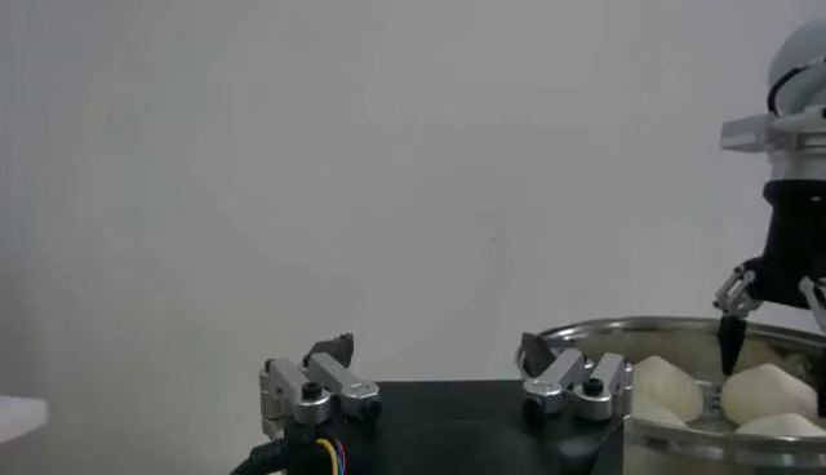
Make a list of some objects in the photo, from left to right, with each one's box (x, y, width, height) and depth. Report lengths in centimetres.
- metal steamer pot: [541, 316, 285, 159], 24.7 cm
- white steamed bun: [631, 396, 56, 31], 33.2 cm
- white steamed bun: [634, 356, 69, 66], 40.7 cm
- white steamed bun: [720, 364, 97, 61], 38.0 cm

